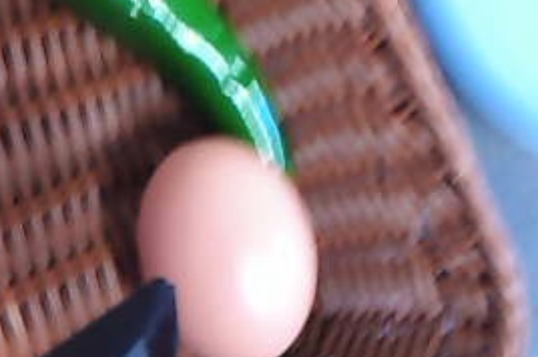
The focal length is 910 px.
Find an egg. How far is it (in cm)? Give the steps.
Position in the image: (225, 221)
Edges: (173, 151), (286, 347)
Span in the image = √((286 - 173)² + (347 - 151)²) = 226 px
Real span ≈ 5.8 cm
Depth = focal length · real span / span in the image = 910 · 5.8 / 226 = 23.4 cm
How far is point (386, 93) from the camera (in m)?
0.269
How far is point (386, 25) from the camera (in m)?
0.266
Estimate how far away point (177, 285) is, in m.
0.223
